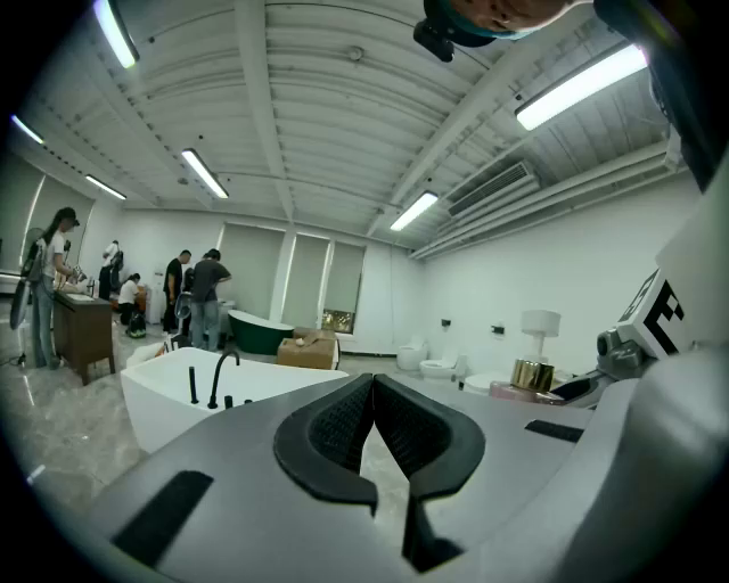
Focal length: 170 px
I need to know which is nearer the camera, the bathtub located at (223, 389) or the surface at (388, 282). bathtub located at (223, 389)
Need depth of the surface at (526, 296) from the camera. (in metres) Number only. 1.652
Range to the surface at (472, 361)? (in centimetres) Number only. 227.4
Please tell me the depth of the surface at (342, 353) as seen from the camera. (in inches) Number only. 136.8
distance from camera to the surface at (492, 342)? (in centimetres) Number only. 202.0
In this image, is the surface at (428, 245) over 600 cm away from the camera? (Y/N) N
